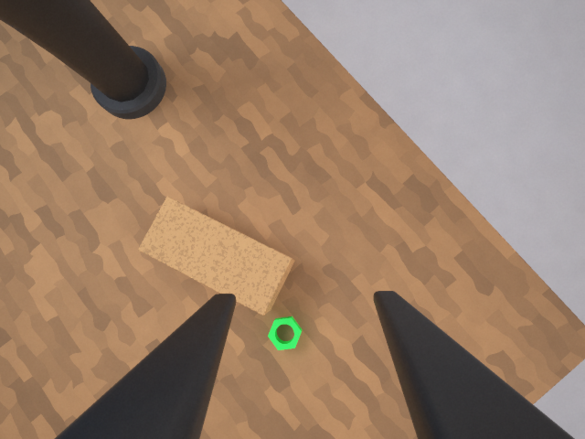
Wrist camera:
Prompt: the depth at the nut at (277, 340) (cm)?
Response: 40.2 centimetres

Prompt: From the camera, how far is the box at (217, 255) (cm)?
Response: 37.4 centimetres

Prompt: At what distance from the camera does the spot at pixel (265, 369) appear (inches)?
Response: 16.3 inches

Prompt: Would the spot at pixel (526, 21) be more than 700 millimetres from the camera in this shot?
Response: yes

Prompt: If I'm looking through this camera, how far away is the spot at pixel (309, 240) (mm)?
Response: 433 millimetres

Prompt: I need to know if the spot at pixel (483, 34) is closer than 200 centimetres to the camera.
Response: yes

